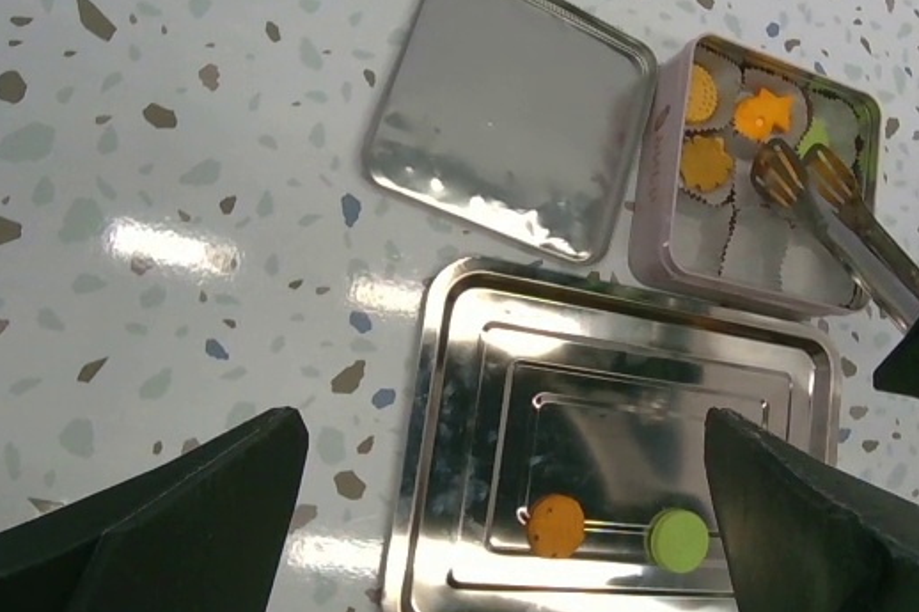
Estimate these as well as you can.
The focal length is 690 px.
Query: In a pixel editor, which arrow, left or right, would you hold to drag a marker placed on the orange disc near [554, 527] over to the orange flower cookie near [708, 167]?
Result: Right.
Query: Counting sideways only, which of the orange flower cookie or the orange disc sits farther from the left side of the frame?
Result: The orange flower cookie.
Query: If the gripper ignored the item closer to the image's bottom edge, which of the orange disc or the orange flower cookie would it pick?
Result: The orange flower cookie.
